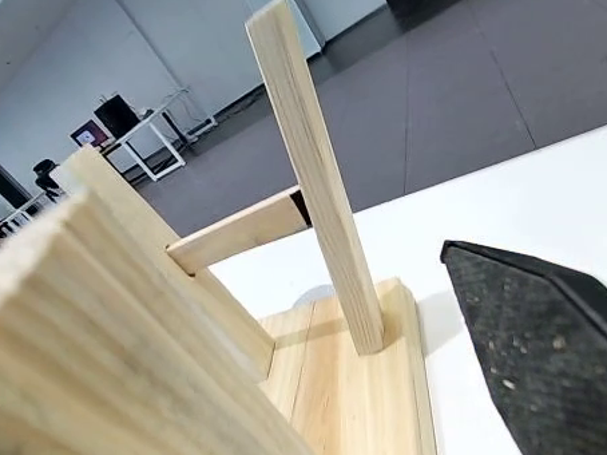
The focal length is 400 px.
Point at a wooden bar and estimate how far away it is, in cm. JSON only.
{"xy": [272, 28], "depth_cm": 17.8}
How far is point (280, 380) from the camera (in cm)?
30.1
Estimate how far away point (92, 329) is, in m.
0.060
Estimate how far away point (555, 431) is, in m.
0.061
